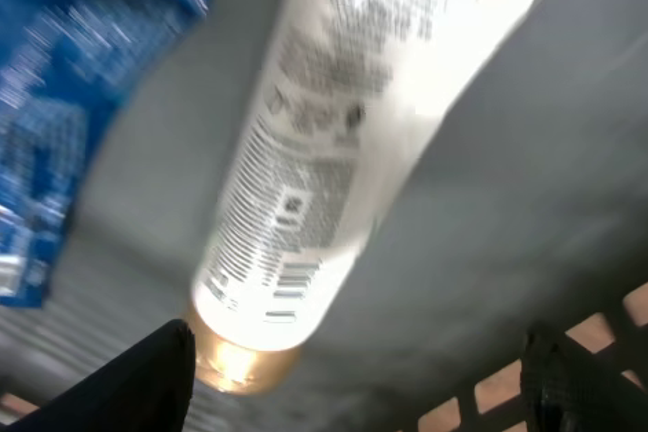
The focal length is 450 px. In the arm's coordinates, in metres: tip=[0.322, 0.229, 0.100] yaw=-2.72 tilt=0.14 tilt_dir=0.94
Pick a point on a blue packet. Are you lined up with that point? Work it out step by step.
Blue packet: at (76, 7)
Spot straight below the gripper: (375, 175)
Offset right in the image ≈ -0.077 m
Offset up in the image ≈ 0.059 m
Image right, in the arm's axes = (cos(yaw), sin(yaw)) = (cos(-2.72), sin(-2.72)) = (-0.912, -0.409)
Image up, in the arm's axes = (-sin(yaw), cos(yaw)) = (0.409, -0.912)
Move = offset right × image right + offset up × image up = -0.077 × (-0.912, -0.409) + 0.059 × (0.409, -0.912) = (0.094, -0.022) m
Goal = tip + move = (0.322, 0.229) + (0.094, -0.022) = (0.416, 0.207) m
Length of the move = √(0.094² + (-0.022)²) = 0.097 m
Lined up (within 0.02 m)? 0.097 ≥ 0.02, so no
